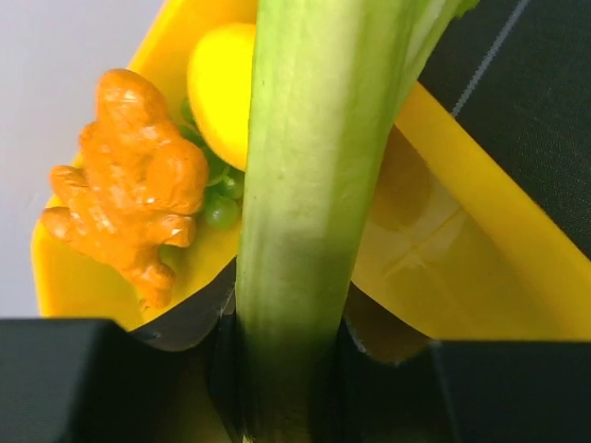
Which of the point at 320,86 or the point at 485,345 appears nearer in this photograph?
the point at 485,345

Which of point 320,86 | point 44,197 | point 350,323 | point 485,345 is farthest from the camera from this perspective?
point 44,197

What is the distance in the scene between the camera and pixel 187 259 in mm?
261

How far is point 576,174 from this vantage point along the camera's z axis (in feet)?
0.461

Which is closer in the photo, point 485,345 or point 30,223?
point 485,345

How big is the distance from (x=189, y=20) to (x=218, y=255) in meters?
0.127

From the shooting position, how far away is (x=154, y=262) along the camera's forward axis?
0.763 feet

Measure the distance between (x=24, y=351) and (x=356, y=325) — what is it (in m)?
0.062

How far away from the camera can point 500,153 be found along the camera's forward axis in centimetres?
15.7

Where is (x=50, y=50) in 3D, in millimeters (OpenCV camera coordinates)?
(-151, -105, 250)

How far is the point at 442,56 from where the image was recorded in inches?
6.95

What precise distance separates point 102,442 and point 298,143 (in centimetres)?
4.8

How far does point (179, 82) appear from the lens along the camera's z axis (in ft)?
0.724

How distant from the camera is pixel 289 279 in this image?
0.249 feet

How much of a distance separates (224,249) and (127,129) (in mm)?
87

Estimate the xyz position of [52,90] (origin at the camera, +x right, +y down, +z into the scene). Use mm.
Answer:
(-156, -84, 263)

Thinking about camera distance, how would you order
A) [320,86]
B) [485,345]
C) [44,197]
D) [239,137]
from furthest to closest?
[44,197] > [239,137] > [320,86] > [485,345]

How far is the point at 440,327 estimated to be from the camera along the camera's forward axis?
0.158m

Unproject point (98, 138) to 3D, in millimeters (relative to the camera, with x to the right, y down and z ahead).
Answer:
(-96, -40, 200)

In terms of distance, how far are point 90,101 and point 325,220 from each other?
0.877ft

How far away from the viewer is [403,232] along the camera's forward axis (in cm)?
17.0

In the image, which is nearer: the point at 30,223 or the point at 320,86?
the point at 320,86

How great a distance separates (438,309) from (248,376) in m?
0.105
